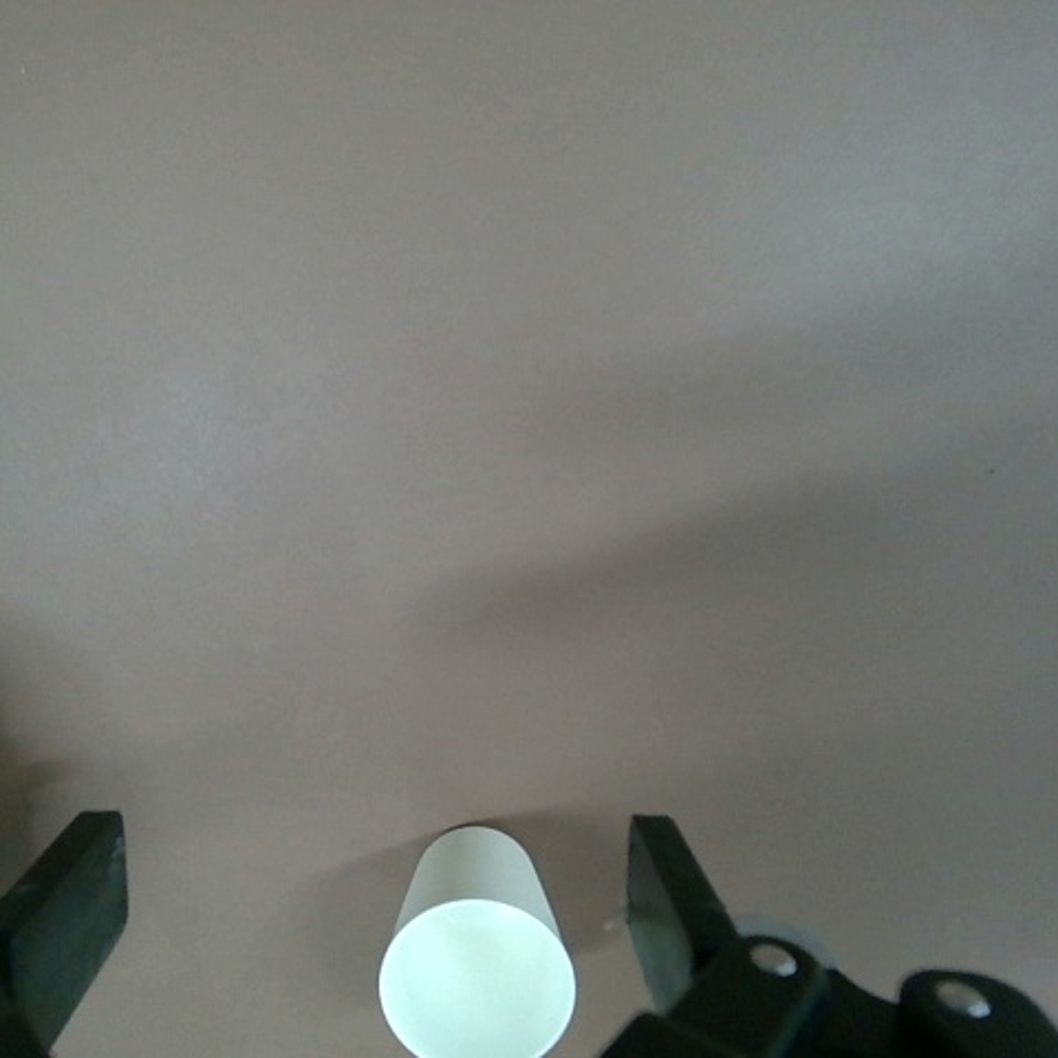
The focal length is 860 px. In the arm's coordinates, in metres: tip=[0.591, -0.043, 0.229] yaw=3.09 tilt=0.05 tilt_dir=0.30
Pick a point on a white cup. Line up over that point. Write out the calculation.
White cup: at (474, 975)
Going straight down, the gripper lands at: (431, 619)
Error right in the picture ≈ 0.019 m
Error up in the picture ≈ -0.127 m
Picture right, in the arm's axes = (cos(yaw), sin(yaw)) = (cos(3.09), sin(3.09)) = (-0.999, 0.052)
Picture up, in the arm's axes = (-sin(yaw), cos(yaw)) = (-0.052, -0.999)
Move = error right · picture right + error up · picture up = 0.019 · (-0.999, 0.052) + (-0.127) · (-0.052, -0.999) = (-0.012, 0.128) m
Goal = tip + move = (0.591, -0.043) + (-0.012, 0.128) = (0.579, 0.085) m
Length of the move = √((-0.012)² + 0.128²) = 0.129 m
Lined up to begin with (within 0.02 m)? 0.129 ≥ 0.02, so no
